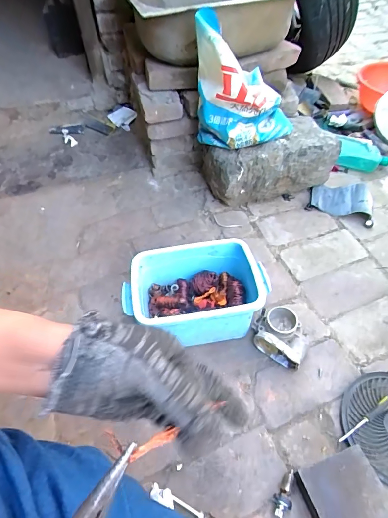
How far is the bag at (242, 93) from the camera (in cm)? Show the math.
Endpoints: (209, 7), (210, 145)
Physical size ≈ 35.6 cm
Size in the image = √((210 − 209)² + (145 − 7)²) = 138 px
Focal length ≈ 330 px
Distance = focal length × physical size ÷ size in the image = 330 × 35.6 ÷ 138 = 85.1 cm
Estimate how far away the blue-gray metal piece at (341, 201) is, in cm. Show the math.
Endpoints: (309, 201), (372, 199)
Physical size ≈ 19.2 cm
Size in the image = √((372 − 309)² + (201 − 199)²) = 63 px
Distance = focal length × physical size ÷ size in the image = 330 × 19.2 ÷ 63 = 100.6 cm
